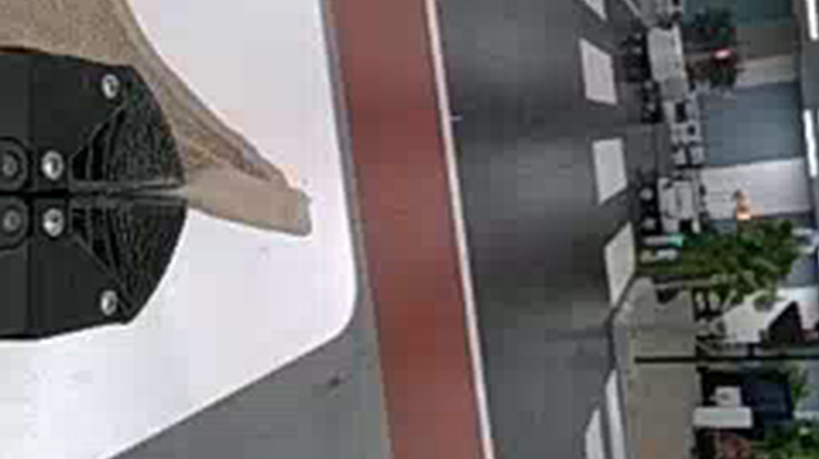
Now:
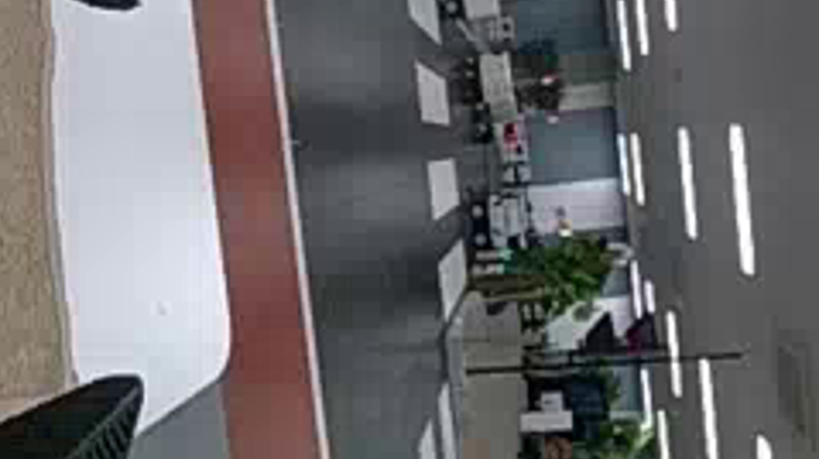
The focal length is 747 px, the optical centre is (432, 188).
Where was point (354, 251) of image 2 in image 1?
[515, 237]
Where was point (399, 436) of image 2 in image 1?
[563, 423]
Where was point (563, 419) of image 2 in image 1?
[741, 416]
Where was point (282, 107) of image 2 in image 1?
[441, 88]
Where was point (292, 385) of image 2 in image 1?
[454, 366]
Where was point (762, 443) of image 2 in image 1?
out of view
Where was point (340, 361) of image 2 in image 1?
[503, 344]
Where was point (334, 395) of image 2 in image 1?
[496, 378]
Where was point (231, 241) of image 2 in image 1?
[390, 218]
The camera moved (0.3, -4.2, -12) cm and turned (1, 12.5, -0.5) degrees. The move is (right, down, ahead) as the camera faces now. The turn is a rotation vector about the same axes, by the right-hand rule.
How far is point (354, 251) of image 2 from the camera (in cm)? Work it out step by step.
Same point in image 1: (515, 237)
Lens distortion: small
Corrected for the turn = (515, 237) rotated by (-1, -12.5, 0.5) degrees = (351, 250)
Shift in x = 351 - 354 = -3 px, too small to triangulate
Depth: about 428.0 cm
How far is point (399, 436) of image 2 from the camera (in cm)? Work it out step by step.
Same point in image 1: (563, 423)
Lens distortion: small
Corrected for the turn = (563, 423) rotated by (-1, -12.5, 0.5) degrees = (397, 435)
Shift in x = 397 - 399 = -2 px, too small to triangulate
Depth: about 478.4 cm
